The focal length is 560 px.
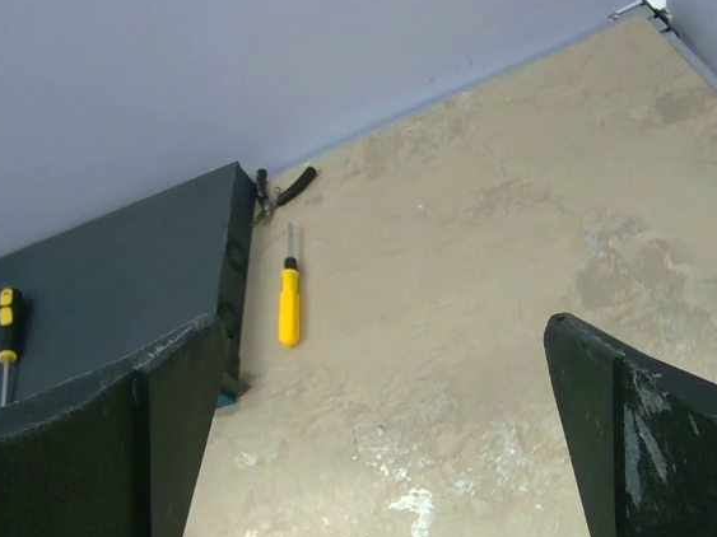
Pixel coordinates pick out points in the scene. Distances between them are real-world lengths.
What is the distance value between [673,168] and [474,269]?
187mm

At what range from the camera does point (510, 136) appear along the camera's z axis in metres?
0.550

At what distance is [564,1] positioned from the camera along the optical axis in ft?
1.924

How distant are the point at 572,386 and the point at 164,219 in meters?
0.601

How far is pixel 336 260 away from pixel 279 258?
0.242 feet

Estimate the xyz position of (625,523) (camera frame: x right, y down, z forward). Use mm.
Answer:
(49, 47, 98)

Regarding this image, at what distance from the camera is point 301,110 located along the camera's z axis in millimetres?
660

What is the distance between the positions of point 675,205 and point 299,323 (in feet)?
1.129

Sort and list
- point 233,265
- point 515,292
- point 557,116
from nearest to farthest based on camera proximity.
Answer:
1. point 515,292
2. point 557,116
3. point 233,265

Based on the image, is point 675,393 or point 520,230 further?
point 520,230

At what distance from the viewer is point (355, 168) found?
0.626 metres

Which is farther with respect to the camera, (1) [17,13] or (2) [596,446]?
(1) [17,13]

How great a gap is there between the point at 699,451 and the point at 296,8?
584 mm

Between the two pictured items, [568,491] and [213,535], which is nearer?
[568,491]

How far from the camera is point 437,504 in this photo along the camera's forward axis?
1.267ft

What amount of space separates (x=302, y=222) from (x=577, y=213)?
29.1 cm

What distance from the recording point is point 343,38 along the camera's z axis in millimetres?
598

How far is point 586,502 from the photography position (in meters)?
0.120

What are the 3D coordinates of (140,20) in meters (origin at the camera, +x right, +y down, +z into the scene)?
(-0.217, -0.248, 0.562)

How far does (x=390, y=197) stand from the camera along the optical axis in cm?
57.8

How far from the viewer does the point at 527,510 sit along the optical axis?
35.7cm

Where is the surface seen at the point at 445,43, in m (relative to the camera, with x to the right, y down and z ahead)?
(0.097, -0.251, 0.611)

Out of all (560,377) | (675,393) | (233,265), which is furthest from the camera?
(233,265)
